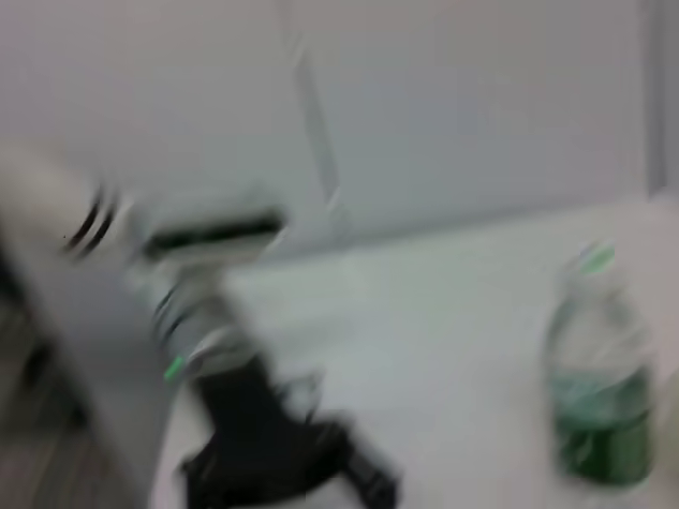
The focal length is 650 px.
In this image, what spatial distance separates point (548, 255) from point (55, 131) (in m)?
0.579

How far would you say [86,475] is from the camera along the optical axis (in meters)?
1.648

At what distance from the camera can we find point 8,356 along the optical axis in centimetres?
218.6

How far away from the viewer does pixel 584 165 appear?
0.817 meters

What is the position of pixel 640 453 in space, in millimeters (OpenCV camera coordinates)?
(175, 116, 379)

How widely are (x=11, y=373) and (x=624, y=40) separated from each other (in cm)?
201.5

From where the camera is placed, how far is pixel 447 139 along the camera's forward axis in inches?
31.48

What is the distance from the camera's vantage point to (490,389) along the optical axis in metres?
0.507

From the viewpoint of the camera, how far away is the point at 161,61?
2.451 feet

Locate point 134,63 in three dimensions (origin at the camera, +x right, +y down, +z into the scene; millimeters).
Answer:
(-232, -217, 747)

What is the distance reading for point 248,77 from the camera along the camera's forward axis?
2.492ft

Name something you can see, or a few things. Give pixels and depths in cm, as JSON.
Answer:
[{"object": "bottle", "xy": [598, 394], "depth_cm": 36.5}]

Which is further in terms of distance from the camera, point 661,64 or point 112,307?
point 112,307

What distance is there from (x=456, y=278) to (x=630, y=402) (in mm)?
318

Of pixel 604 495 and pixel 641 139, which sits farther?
pixel 641 139

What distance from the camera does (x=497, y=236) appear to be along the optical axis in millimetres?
738

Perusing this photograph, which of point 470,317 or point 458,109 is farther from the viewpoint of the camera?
point 458,109

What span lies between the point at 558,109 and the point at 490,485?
51.3cm
